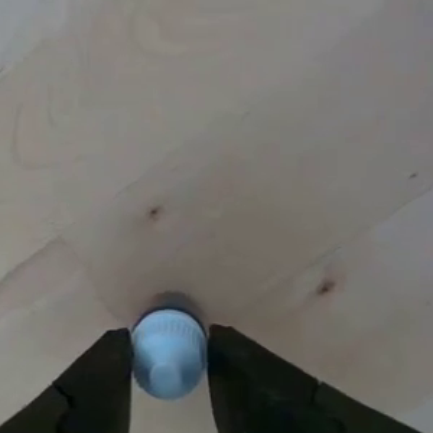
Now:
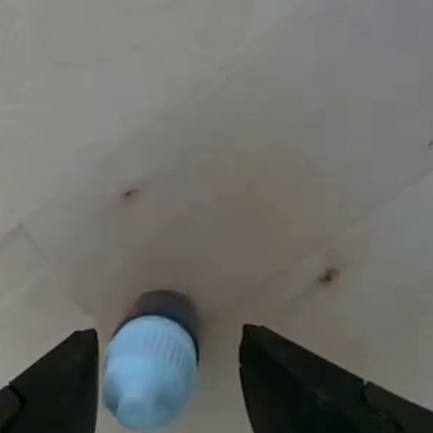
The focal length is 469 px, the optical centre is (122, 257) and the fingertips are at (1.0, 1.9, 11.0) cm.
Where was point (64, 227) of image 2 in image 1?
[96, 238]
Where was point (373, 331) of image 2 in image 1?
[363, 337]
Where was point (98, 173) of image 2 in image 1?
[128, 194]
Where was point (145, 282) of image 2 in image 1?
[164, 286]
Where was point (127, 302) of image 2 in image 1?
[148, 302]
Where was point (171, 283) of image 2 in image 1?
[186, 288]
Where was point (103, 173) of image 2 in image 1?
[131, 194]
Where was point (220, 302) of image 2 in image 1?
[227, 306]
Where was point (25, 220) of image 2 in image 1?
[63, 232]
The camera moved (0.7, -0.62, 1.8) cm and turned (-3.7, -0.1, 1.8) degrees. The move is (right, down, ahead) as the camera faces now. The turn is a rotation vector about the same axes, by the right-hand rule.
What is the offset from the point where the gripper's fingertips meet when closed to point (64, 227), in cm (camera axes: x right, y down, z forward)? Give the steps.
In image 1: (96, 238)
Lens distortion: small
Without the rotation = (96, 238) rotated by (3.7, 0.1, -1.8) degrees = (96, 208)
Parallax in x = 96 - 64 = 32 px
Pixels from centre = 96 - 122 = -26 px
Depth = (focal length × move right - pixels from centre × move ahead) / parallax = (469 × 0.7 - (-26) × 1.8) / 32 = (328.3 - (-46.8)) / 32 = 375.1 / 32 = 11.7 cm
Right of the camera = (x - centre x) × depth / focal length = (64 - 122) × 11.7 / 469 = -1.4 cm
Down from the camera = (y - centre y) × depth / focal length = (227 - 257) × 11.7 / 469 = -0.7 cm
Offset = (right, down, depth) - fingertips = (-1.4, -0.7, 11.7) - (1.0, 1.9, 11.0) = (-2.4, -2.6, 0.7) cm
Between the fingers? no
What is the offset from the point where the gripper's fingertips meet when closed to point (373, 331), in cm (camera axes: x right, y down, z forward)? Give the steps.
In image 1: (363, 337)
Lens distortion: small
Without the rotation = (363, 337) rotated by (3.7, 0.1, -1.8) degrees = (364, 299)
Parallax in y = 299 - 331 = -32 px
Pixels from centre = 299 - 257 = 42 px
Depth = (focal length × move down - pixels from centre × move ahead) / parallax = (469 × (-0.62) - 42 × 1.8) / (-32) = (-290.78 - 75.6) / (-32) = -366.38 / (-32) = 11.4 cm
Right of the camera = (x - centre x) × depth / focal length = (373 - 122) × 11.4 / 469 = 6.1 cm
Down from the camera = (y - centre y) × depth / focal length = (331 - 257) × 11.4 / 469 = 1.8 cm
Offset = (right, down, depth) - fingertips = (6.1, 1.8, 11.4) - (1.0, 1.9, 11.0) = (5.1, -0.1, 0.4) cm
Between the fingers? no
